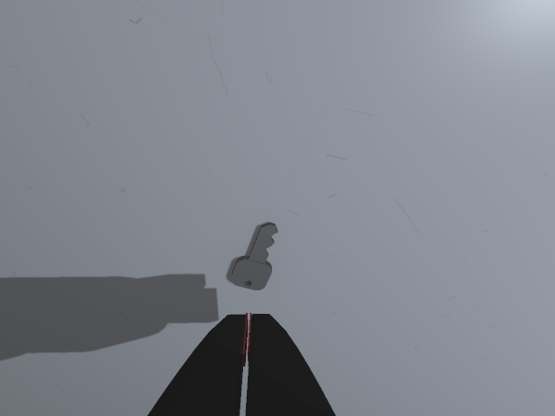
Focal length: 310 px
The real-world distance between the key at (x=256, y=261) and point (x=363, y=270) is approximately 5.7 centimetres.
Looking through the camera, point (x=27, y=386) is about 21.3 centimetres away.
When the key at (x=256, y=261) and point (x=261, y=91) are compared by camera distance, the farther is the key at (x=256, y=261).
The extra depth of point (x=411, y=288) over point (x=126, y=181) is 3.6 centimetres.
The camera depth at point (x=76, y=109) is 12.0 centimetres.
Point (x=76, y=109) and point (x=126, y=181) are 3.2 centimetres apart.
